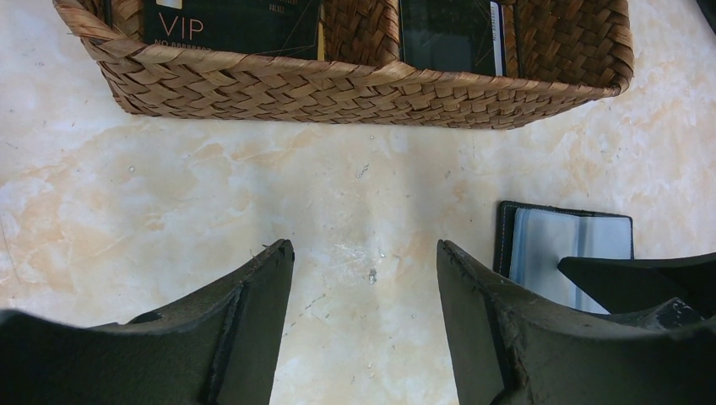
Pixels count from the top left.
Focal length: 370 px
<question>Which way must you shift to be aligned with the wicker tray at pixel 567,34: left or right? Reply in plain English.</question>
<answer>That's right.</answer>
<question>What forward advance puts the fingertips level with the wicker tray at pixel 567,34? Reply in plain English.</question>
<answer>6.1 inches from the fingertips.</answer>
